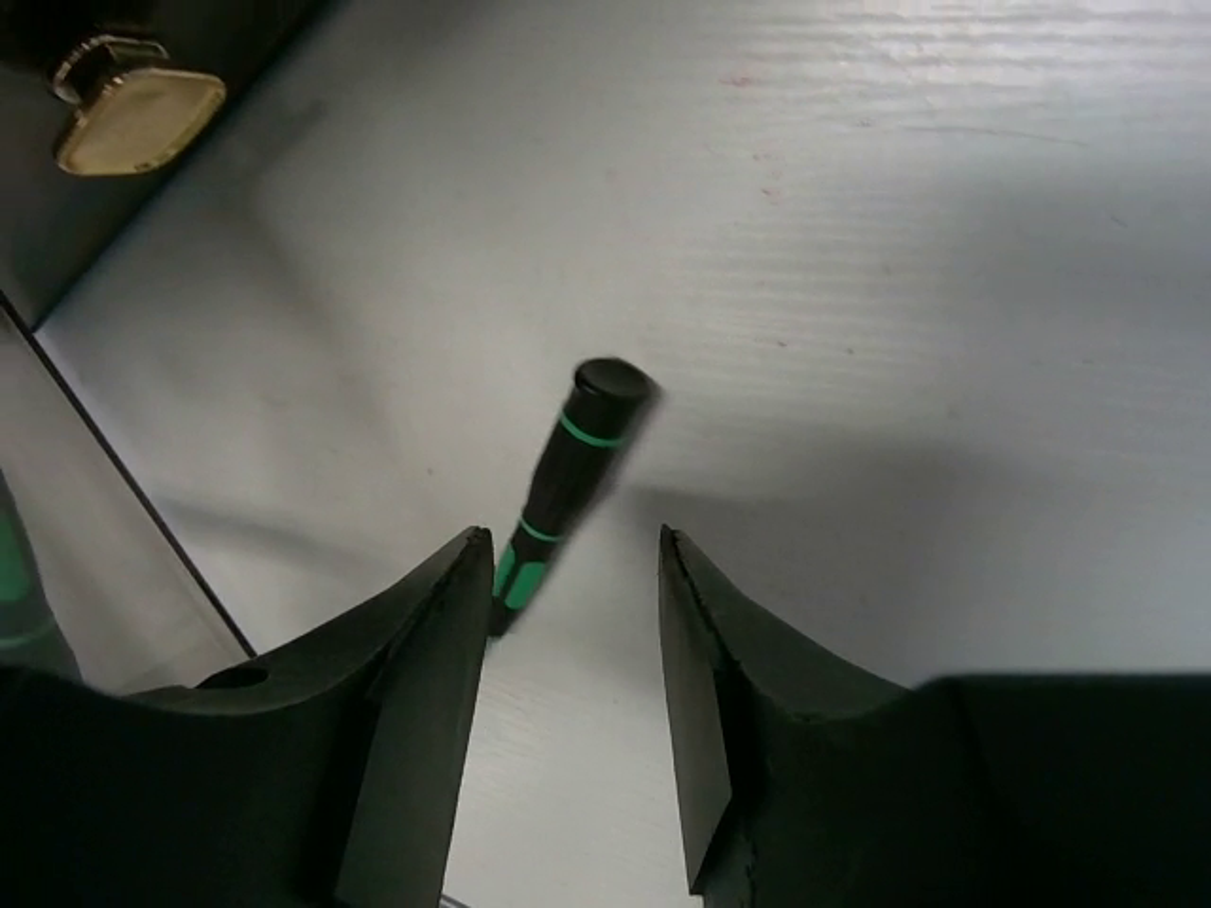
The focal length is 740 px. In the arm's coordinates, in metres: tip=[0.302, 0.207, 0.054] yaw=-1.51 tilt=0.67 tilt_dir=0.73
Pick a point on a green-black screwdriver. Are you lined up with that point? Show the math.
Green-black screwdriver: pixel (612, 392)
Spot straight below the gripper: (656, 476)
Error right in the image ≈ -0.004 m
Error up in the image ≈ 0.025 m
Image right, in the arm's axes = (cos(yaw), sin(yaw)) = (cos(-1.51), sin(-1.51)) = (0.061, -0.998)
Image up, in the arm's axes = (-sin(yaw), cos(yaw)) = (0.998, 0.061)
Move = error right · image right + error up · image up = -0.004 · (0.061, -0.998) + 0.025 · (0.998, 0.061) = (0.025, 0.006) m
Goal = tip + move = (0.302, 0.207) + (0.025, 0.006) = (0.327, 0.213) m
Distance to move = √(0.025² + 0.006²) = 0.026 m
Lined up (within 0.02 m)? 0.026 ≥ 0.02, so no
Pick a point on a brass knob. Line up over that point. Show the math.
Brass knob: pixel (140, 104)
Spot straight below the gripper: (656, 476)
Error right in the image ≈ -0.097 m
Error up in the image ≈ 0.084 m
Image right, in the arm's axes = (cos(yaw), sin(yaw)) = (cos(-1.51), sin(-1.51)) = (0.061, -0.998)
Image up, in the arm's axes = (-sin(yaw), cos(yaw)) = (0.998, 0.061)
Move = error right · image right + error up · image up = -0.097 · (0.061, -0.998) + 0.084 · (0.998, 0.061) = (0.078, 0.102) m
Goal = tip + move = (0.302, 0.207) + (0.078, 0.102) = (0.380, 0.309) m
Distance to move = √(0.078² + 0.102²) = 0.128 m
Lined up before moving (within 0.02 m)? 0.128 ≥ 0.02, so no
